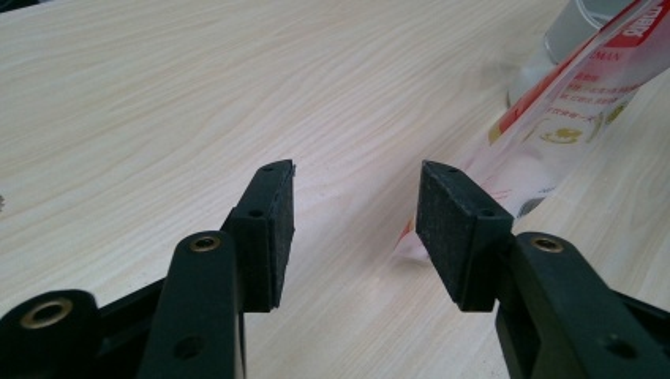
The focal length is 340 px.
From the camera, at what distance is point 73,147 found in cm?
25.4

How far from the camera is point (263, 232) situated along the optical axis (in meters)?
0.08

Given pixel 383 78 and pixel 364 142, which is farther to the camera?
pixel 383 78

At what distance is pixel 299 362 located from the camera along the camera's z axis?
19.5 centimetres

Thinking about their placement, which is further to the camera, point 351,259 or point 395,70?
point 395,70

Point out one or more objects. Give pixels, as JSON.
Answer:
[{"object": "red-and-clear pouch", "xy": [577, 101]}]

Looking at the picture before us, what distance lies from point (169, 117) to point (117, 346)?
0.842 feet

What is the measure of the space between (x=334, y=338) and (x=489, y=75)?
32.0 centimetres

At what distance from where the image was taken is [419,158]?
0.959 feet

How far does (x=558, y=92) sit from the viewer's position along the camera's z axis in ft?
0.40

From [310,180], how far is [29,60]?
10.61 inches

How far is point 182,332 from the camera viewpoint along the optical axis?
0.05m

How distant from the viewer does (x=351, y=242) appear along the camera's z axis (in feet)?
0.79

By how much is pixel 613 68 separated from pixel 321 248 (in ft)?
0.58

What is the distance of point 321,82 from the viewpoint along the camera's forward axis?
32.9 cm

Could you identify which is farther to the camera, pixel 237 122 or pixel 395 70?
pixel 395 70

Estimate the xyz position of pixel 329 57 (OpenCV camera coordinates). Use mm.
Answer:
(-5, -136, 353)

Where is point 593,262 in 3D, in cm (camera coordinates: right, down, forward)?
(19.6, 5.6, 25.7)
